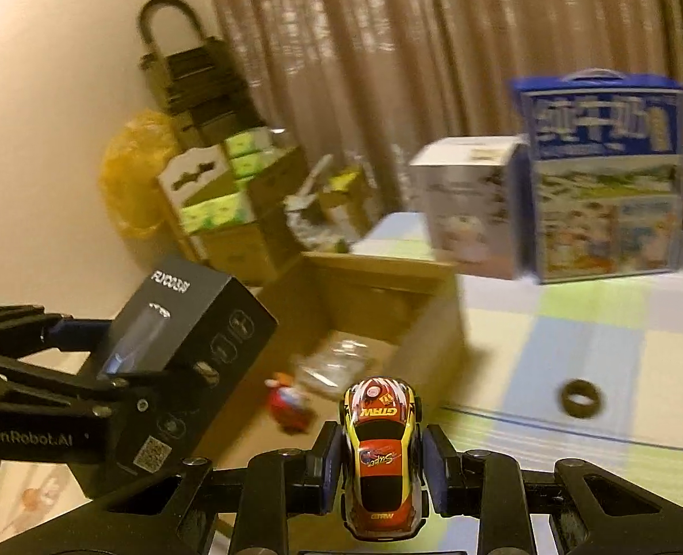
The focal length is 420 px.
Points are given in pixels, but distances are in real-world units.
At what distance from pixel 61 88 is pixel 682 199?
190.6 centimetres

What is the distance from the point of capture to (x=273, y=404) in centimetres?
46.0

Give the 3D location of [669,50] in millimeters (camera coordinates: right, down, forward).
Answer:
(996, -775, 926)

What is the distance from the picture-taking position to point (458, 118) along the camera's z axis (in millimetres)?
1494

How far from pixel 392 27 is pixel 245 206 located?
90.7 cm

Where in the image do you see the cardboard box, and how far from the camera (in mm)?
(383, 306), 522 mm

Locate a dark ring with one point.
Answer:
[582,399]

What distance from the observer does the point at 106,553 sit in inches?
1.94

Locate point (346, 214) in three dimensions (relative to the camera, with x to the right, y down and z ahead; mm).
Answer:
(14, -188, 1274)

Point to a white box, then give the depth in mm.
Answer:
(465, 209), 575 mm

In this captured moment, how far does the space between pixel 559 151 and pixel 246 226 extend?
0.998 m

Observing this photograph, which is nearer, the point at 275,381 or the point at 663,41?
the point at 275,381

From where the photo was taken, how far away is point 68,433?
112mm

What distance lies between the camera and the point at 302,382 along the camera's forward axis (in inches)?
21.05

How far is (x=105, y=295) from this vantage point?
1.589 m

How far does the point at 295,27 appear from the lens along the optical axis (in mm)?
1630

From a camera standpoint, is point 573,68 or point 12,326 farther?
point 573,68

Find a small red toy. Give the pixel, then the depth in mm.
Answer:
(288, 397), 459 mm

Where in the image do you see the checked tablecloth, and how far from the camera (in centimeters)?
(640, 347), 41.4 centimeters

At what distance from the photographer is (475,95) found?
142.0 centimetres

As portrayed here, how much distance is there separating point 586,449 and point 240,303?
1.124 feet

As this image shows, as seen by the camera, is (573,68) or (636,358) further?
(573,68)
